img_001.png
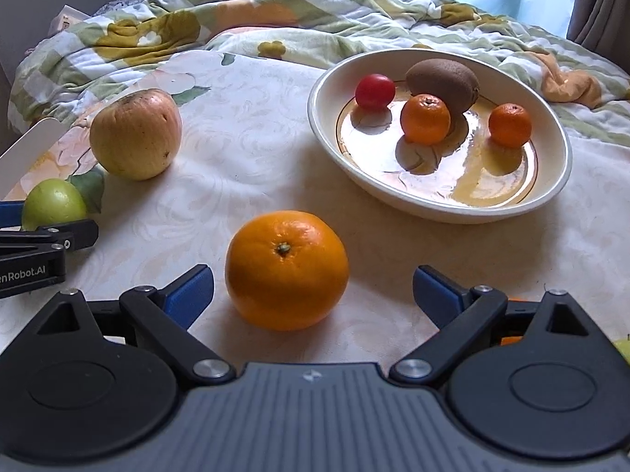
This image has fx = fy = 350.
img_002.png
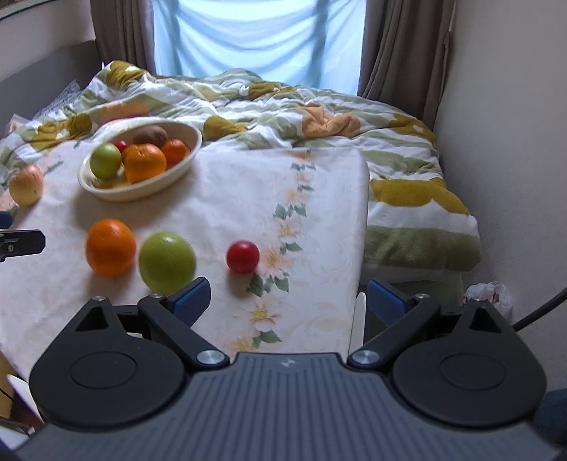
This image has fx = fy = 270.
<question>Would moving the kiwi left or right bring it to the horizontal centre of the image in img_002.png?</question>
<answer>right</answer>
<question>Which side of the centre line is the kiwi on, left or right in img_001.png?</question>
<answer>right</answer>
